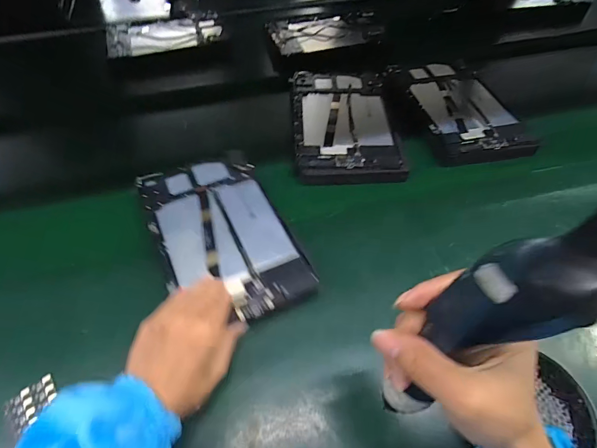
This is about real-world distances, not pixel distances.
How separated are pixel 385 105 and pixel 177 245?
398 millimetres

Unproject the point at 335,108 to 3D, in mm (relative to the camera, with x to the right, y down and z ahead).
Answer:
(59, -188, 569)

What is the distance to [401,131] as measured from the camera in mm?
537

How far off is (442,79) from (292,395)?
0.56m

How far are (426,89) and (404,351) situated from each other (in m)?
0.52

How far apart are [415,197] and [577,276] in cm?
35.3

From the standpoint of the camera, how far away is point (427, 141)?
52.5 cm

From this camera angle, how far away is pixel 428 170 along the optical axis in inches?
19.92

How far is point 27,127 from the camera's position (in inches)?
26.32

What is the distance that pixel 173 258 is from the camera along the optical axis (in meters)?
0.38

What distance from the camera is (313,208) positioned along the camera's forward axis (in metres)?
0.46

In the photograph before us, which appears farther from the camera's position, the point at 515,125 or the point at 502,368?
the point at 515,125

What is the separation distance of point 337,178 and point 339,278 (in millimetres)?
157

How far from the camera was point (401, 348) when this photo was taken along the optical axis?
20.6 centimetres

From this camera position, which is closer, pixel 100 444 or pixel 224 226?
pixel 100 444

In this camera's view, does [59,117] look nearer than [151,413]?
No

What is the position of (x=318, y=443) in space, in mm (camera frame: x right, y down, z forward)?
(18, 197, 312)

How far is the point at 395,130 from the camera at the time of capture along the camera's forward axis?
21.18 inches

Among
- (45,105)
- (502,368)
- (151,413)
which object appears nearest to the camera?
(502,368)

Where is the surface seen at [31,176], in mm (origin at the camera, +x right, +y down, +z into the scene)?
(-511, -92, 632)

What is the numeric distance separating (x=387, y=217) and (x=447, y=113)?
0.23m

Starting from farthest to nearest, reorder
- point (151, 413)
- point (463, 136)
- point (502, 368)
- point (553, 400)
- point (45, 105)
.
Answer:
point (45, 105) > point (463, 136) > point (553, 400) > point (151, 413) > point (502, 368)

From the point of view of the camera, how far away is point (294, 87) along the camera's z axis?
0.60m
